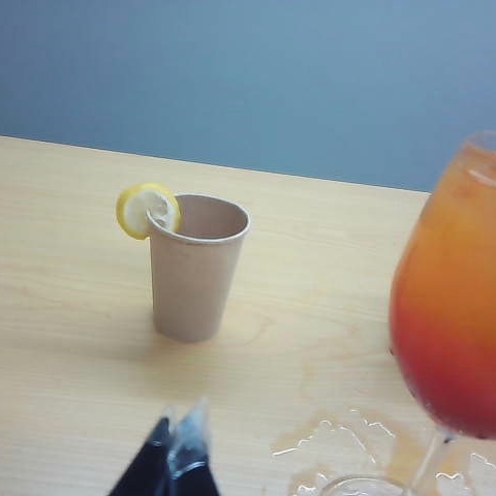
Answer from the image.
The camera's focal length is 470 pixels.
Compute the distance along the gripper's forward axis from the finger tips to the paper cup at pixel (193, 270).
20.3 centimeters.

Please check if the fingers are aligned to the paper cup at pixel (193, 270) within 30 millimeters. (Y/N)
N.

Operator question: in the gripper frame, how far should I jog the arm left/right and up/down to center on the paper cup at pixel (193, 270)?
1.0 centimeters to the left, 8.5 centimeters down.

